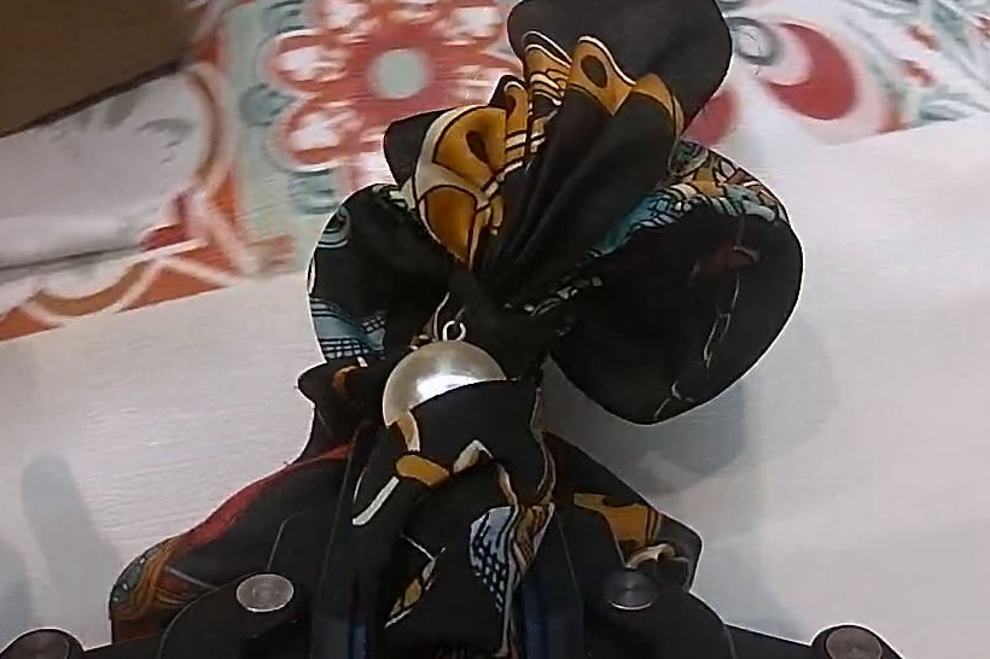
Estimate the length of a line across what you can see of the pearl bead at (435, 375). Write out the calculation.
Actual span ≈ 1.5 cm
Edges: (381, 401), (484, 353)
Span in the image = √((484 − 381)² + (401 − 353)²) = 114 px
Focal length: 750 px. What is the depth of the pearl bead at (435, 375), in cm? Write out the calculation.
Depth = focal length × actual span ÷ span in the image = 750 × 1.5 ÷ 114 = 9.9 cm
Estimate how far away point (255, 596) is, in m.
0.074
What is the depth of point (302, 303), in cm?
17.3
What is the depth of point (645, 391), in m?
0.122
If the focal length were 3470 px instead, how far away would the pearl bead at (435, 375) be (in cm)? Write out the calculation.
Depth = focal length × actual span ÷ span in the image = 3470 × 1.5 ÷ 114 = 45.7 cm
